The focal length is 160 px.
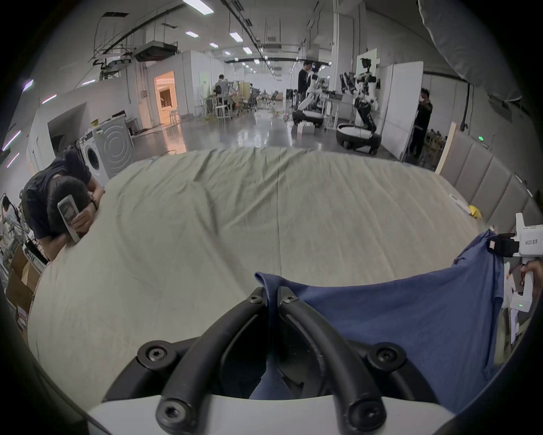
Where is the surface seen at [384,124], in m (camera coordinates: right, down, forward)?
(2.214, -1.844, 2.309)

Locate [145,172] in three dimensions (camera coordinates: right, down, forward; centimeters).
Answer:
(-56.0, -20.1, 55.3)

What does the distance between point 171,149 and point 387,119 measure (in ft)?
13.621

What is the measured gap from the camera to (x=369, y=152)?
2.091 m

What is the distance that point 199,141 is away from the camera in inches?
105.43

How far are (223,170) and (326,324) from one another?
1.757 ft

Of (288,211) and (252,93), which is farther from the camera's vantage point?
(252,93)

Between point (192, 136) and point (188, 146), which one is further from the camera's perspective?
point (192, 136)

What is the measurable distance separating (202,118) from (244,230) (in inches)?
243.05

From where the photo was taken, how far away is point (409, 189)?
18.45 inches

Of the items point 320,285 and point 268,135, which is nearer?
point 320,285

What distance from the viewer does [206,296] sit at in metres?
0.217

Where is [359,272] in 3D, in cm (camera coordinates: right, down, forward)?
(15.7, 9.6, 25.0)

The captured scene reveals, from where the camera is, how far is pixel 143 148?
9.552ft

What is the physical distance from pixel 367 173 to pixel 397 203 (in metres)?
0.181

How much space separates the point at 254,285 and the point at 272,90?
6.715m

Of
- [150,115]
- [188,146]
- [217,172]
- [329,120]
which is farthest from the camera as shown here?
[150,115]

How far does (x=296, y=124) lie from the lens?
3129 millimetres

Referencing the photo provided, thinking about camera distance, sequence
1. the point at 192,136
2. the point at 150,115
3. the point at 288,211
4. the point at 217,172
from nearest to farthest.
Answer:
the point at 288,211
the point at 217,172
the point at 192,136
the point at 150,115

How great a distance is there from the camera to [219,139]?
8.808ft

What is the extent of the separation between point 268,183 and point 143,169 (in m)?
0.633

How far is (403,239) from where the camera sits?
29.9 centimetres

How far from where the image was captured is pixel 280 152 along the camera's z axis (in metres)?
0.630
